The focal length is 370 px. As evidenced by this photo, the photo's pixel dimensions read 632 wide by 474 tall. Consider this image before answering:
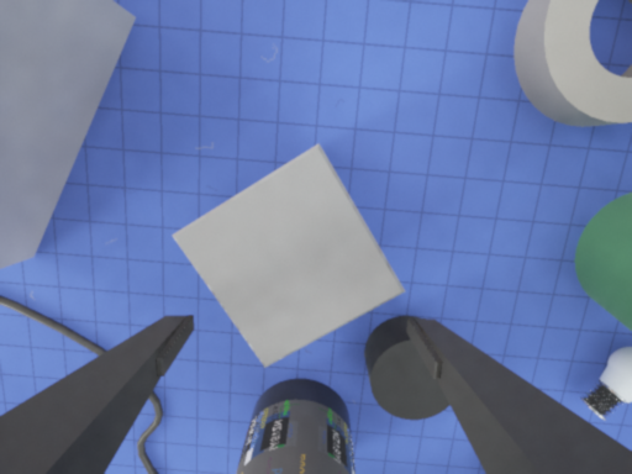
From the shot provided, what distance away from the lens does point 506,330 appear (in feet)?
0.527

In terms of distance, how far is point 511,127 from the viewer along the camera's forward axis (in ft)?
0.465

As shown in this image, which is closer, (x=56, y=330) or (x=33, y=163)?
(x=33, y=163)

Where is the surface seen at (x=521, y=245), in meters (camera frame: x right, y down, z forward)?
(0.086, 0.003, 0.152)

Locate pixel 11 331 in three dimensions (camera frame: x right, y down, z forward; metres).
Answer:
(-0.137, 0.043, 0.165)

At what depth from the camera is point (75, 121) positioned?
0.442 ft

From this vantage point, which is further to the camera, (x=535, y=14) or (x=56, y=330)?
(x=56, y=330)

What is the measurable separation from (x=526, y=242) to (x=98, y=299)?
0.608 feet

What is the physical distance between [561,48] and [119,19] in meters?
0.148

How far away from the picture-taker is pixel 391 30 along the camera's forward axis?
5.31 inches

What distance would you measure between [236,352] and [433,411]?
0.286 ft

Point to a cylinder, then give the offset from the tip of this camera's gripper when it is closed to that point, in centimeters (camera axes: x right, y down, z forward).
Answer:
(401,373), offset (3.8, 2.3, 1.7)

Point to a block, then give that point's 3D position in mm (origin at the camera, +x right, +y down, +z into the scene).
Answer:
(290,258), at (-7, 6, 104)

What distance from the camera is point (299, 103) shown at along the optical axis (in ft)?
0.463

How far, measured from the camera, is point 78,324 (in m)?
0.164

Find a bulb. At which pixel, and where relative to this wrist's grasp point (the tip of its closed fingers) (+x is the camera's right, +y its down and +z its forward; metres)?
[612,384], offset (0.128, 0.031, 0.026)

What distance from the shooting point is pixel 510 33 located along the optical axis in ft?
0.441

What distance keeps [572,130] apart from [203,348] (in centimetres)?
17.8

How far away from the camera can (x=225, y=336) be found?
0.164 m
